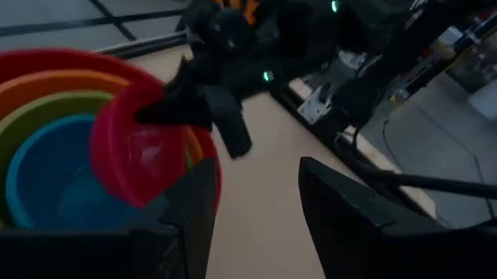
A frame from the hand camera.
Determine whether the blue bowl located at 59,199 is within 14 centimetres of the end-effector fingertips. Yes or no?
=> No.
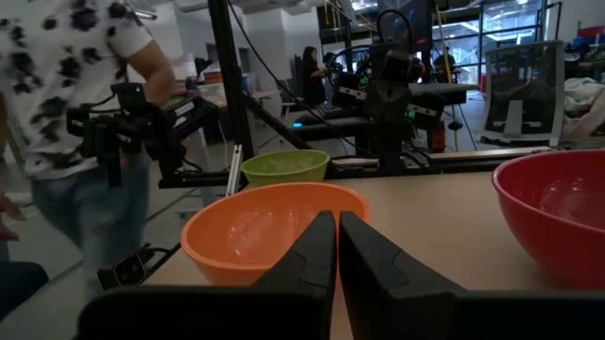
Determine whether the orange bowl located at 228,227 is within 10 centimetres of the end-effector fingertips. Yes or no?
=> No.
